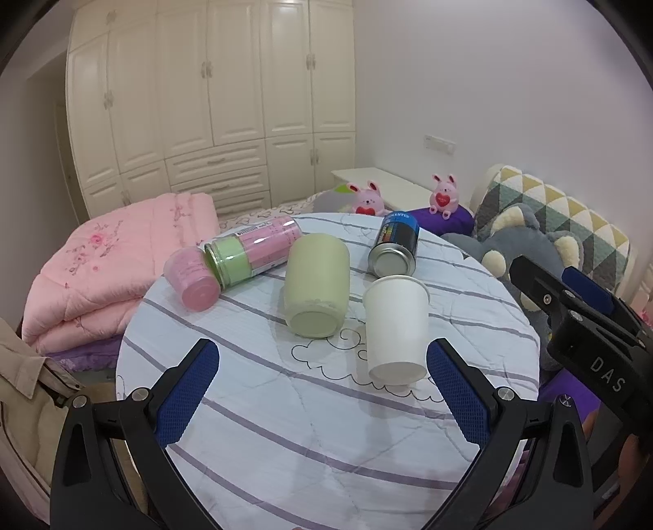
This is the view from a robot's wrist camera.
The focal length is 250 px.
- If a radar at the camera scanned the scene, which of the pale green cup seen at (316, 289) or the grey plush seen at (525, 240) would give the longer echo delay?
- the grey plush
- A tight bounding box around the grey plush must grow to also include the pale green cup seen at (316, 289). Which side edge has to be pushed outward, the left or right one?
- left
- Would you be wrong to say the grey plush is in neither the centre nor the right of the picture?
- yes
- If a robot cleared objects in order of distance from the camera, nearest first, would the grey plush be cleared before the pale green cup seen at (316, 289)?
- no
